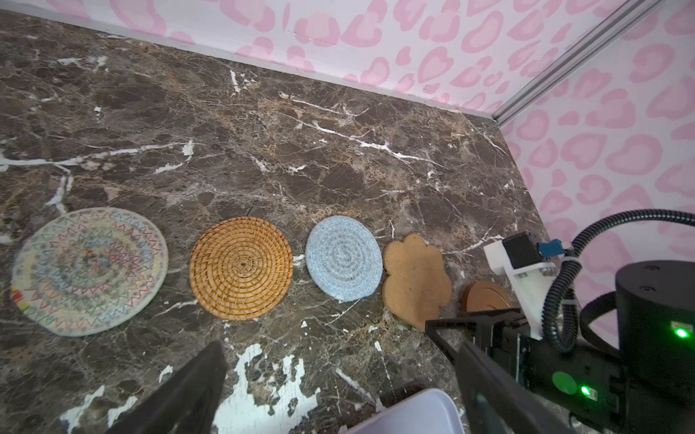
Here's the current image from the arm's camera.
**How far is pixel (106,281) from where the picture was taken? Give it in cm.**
21.6

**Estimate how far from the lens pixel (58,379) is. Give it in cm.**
18.9

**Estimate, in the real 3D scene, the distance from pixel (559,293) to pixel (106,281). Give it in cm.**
38.9

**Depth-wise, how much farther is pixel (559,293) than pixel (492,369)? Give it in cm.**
12.6

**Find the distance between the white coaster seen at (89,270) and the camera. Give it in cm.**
21.5

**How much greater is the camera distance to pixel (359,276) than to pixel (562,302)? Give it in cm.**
10.3

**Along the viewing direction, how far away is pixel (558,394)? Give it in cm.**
20.2

